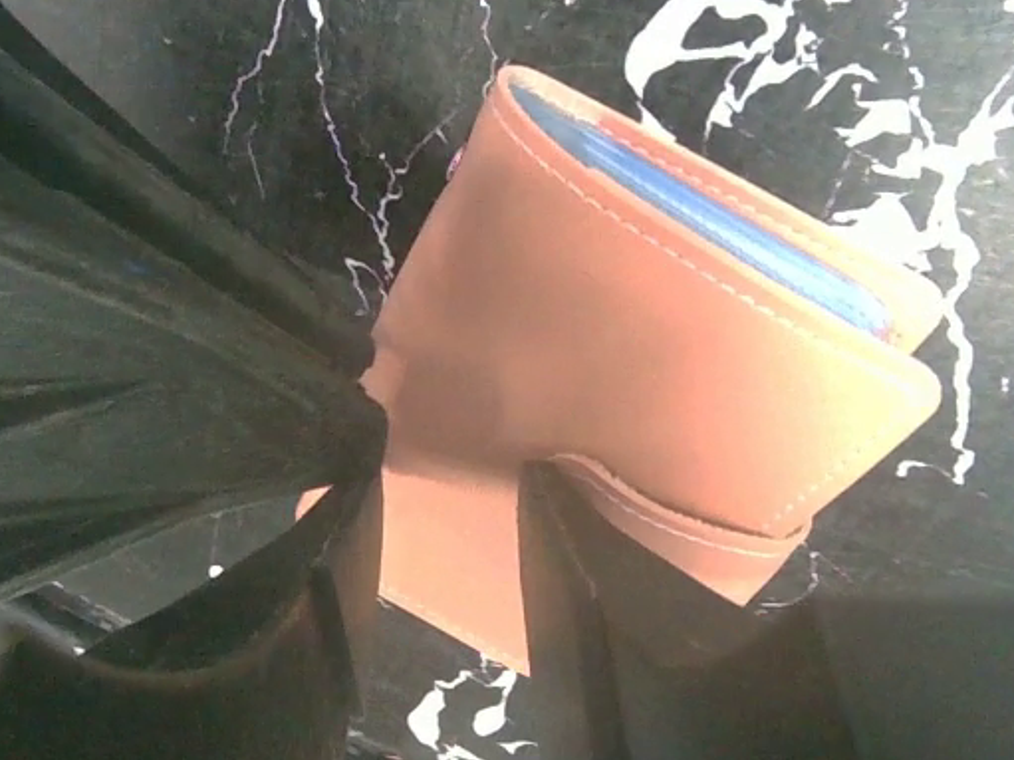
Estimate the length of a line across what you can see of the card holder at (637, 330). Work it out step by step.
Physical size: about 7.2 cm
Edges: (388, 298), (811, 521)
Size in pixels = sqrt((811 - 388)^2 + (521 - 298)^2) = 478 px
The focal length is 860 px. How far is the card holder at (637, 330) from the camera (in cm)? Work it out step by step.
Depth = focal length * physical size / size in pixels = 860 * 7.2 / 478 = 13.0 cm
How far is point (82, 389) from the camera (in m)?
0.099
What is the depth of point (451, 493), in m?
0.147
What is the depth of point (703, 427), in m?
0.123
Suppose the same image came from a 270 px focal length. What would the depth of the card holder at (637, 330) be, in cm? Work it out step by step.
Depth = focal length * physical size / size in pixels = 270 * 7.2 / 478 = 4.1 cm
